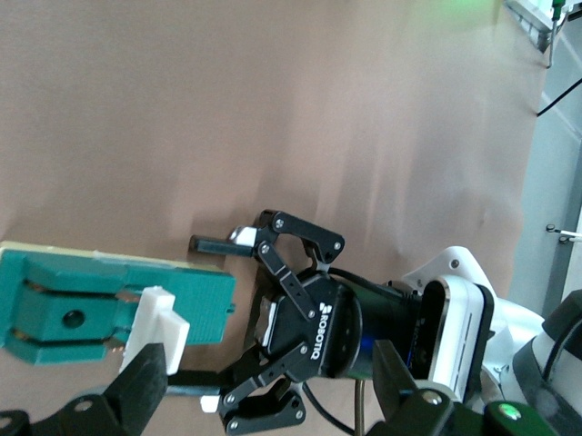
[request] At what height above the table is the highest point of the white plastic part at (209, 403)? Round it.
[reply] 1 inch
